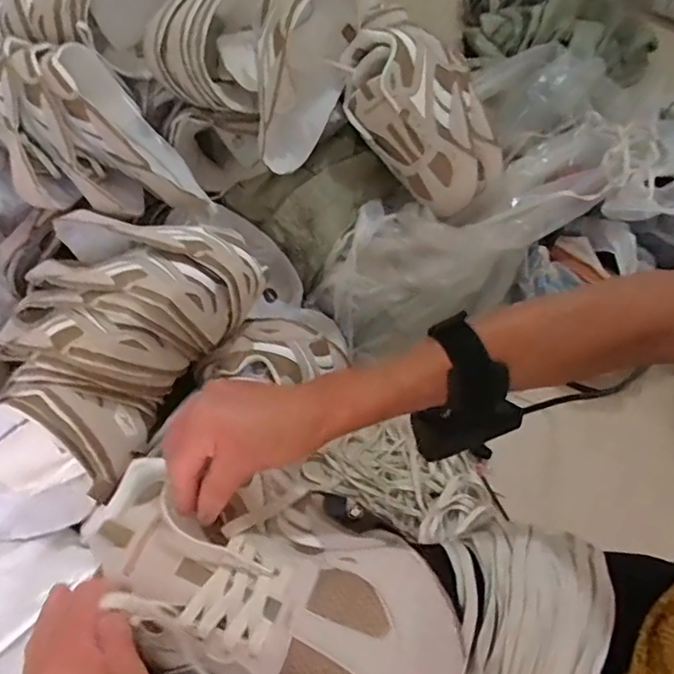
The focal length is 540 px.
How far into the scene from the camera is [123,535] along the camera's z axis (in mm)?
349

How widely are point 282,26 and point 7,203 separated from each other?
1.377ft

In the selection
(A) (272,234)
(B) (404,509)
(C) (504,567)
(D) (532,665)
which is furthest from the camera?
(A) (272,234)

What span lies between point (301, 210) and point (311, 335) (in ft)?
0.640

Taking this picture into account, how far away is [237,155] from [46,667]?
0.768 meters

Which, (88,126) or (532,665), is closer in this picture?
(532,665)

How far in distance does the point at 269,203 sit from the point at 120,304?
0.328 m

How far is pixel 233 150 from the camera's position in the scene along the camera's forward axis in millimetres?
881

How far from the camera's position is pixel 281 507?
0.391 meters

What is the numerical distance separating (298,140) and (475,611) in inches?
24.53

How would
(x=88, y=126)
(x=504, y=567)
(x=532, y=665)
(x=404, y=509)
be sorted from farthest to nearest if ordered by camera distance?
(x=404, y=509) → (x=88, y=126) → (x=504, y=567) → (x=532, y=665)

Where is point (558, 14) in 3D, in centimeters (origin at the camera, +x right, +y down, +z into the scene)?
(45.0, -65.6, 110.6)

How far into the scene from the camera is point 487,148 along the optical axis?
31.86 inches

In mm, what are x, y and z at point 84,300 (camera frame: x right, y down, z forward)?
(-289, -42, 608)

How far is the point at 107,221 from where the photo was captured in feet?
2.068

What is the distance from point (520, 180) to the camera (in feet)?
2.682

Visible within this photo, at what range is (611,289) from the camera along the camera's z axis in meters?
0.323

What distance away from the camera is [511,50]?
113.8cm

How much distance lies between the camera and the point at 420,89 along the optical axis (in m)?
0.725

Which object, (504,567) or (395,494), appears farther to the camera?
(395,494)

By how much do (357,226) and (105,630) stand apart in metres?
0.620

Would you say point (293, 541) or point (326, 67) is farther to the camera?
point (326, 67)

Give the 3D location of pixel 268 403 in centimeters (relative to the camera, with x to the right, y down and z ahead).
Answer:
(-4.1, 3.9, 32.3)
